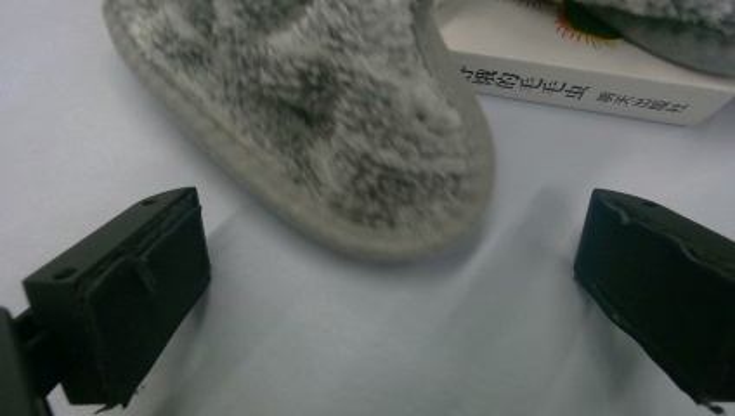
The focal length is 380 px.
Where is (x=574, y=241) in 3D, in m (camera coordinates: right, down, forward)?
(0.060, 0.010, 0.109)

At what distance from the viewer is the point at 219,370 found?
95 millimetres

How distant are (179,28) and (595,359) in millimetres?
141

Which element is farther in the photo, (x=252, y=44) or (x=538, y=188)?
(x=538, y=188)

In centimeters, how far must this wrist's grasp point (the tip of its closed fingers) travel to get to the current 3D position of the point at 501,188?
3.4

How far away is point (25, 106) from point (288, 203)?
0.10 meters

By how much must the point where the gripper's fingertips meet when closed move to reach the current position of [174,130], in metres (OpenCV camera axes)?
(-0.071, -0.032, 0.006)

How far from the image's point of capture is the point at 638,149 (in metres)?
0.12

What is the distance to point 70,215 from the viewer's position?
0.349 ft

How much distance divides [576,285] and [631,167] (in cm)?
4.6

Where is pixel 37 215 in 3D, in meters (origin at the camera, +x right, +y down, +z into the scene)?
(-0.094, 0.002, 0.107)

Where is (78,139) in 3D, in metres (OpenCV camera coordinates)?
(-0.090, -0.021, 0.116)

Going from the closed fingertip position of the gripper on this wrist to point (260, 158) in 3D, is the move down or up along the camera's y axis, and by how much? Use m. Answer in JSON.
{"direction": "up", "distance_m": 0.021}

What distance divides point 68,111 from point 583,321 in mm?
166

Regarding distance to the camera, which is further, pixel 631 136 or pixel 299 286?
pixel 631 136

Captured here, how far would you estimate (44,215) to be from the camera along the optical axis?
0.11 m

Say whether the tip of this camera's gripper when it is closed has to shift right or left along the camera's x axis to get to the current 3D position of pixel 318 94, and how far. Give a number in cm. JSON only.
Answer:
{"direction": "left", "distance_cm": 2.2}

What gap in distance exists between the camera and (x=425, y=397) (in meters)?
0.09

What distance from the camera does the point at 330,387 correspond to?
90 mm

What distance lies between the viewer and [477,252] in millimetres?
107

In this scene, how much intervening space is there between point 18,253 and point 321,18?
0.10 metres

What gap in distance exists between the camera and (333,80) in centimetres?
9.2

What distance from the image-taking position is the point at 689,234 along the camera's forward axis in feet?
0.21

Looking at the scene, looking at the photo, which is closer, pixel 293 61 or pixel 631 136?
pixel 293 61

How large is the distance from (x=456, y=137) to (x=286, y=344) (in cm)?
6.8
